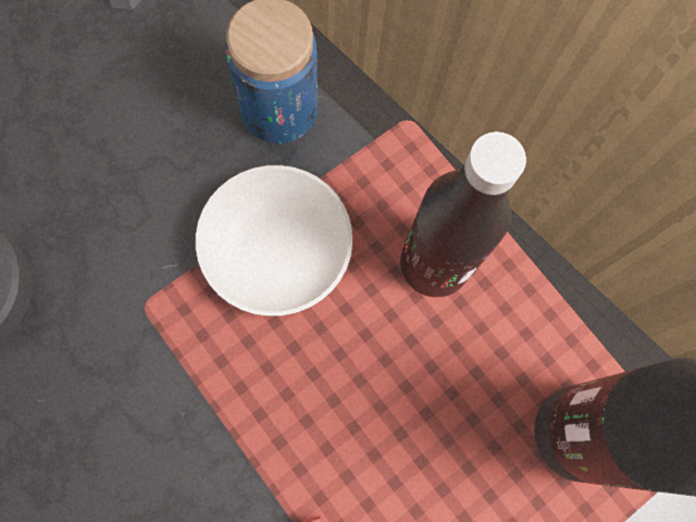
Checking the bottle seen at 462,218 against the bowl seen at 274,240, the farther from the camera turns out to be the bowl.
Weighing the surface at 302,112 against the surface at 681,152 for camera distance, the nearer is the surface at 302,112.
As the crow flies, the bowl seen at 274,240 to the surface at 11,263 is 0.207 meters.
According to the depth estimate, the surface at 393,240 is 0.627 meters from the camera.
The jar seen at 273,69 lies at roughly 0.528 meters from the camera.
